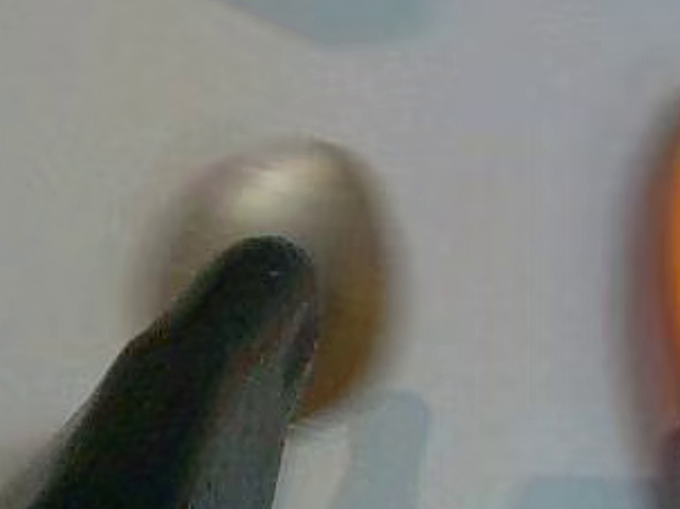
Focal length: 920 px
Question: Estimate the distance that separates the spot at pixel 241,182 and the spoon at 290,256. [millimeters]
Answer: About 93 mm.

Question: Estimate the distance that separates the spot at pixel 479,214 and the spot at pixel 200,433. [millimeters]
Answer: About 148 mm.

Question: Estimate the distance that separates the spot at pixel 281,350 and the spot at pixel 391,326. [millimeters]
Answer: About 94 mm.

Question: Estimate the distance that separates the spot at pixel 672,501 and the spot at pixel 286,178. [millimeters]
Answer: About 105 mm.

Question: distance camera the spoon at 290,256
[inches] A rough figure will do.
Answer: About 4 in.

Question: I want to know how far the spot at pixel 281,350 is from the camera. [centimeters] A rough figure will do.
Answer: About 9 cm.

